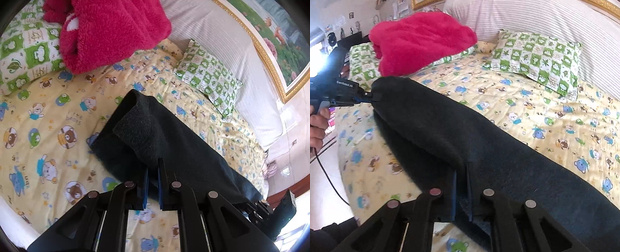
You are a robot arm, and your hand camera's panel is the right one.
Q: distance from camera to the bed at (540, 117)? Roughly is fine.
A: about 11 inches
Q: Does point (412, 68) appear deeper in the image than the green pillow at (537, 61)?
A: yes
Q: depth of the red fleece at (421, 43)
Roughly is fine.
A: about 16 inches
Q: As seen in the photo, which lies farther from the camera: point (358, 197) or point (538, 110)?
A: point (538, 110)
